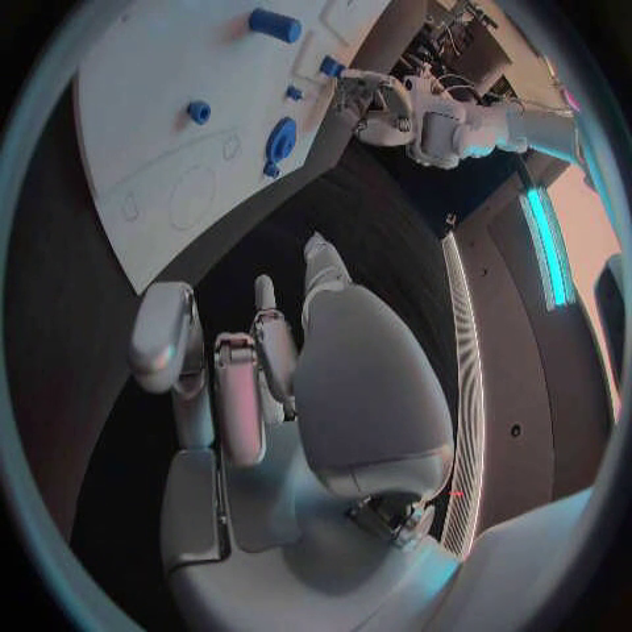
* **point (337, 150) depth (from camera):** 0.54m
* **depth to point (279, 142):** 0.21m
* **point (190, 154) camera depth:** 0.11m
